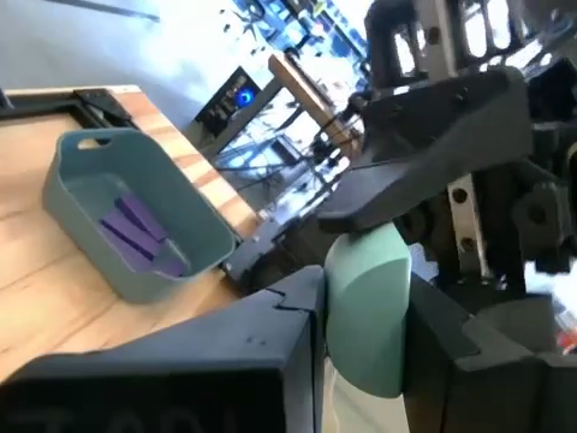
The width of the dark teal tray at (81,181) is 21.5 centimetres.
